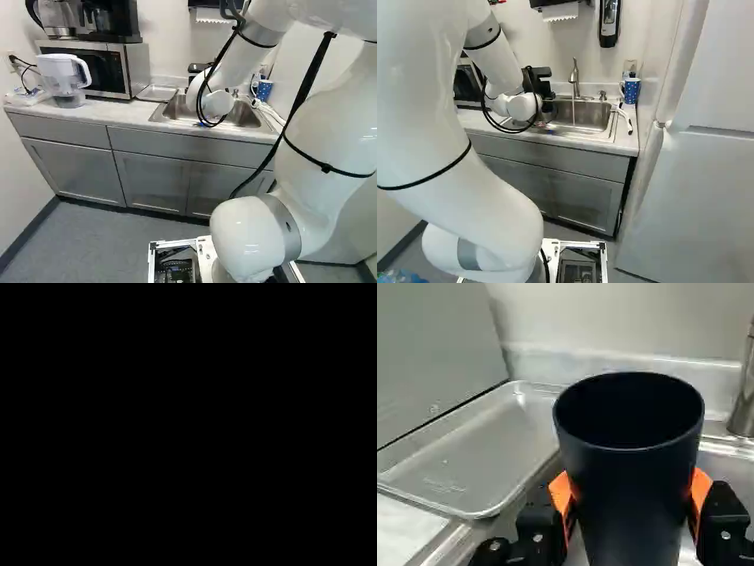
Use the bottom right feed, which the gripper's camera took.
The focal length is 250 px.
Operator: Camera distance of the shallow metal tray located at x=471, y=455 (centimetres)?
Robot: Relative to the camera, the shallow metal tray located at x=471, y=455 sits at a depth of 42.9 cm.
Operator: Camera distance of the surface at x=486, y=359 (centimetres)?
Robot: Relative to the camera, the surface at x=486, y=359 sits at a depth of 54.9 cm.
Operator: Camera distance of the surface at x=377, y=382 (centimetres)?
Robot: Relative to the camera, the surface at x=377, y=382 sits at a depth of 40.2 cm.
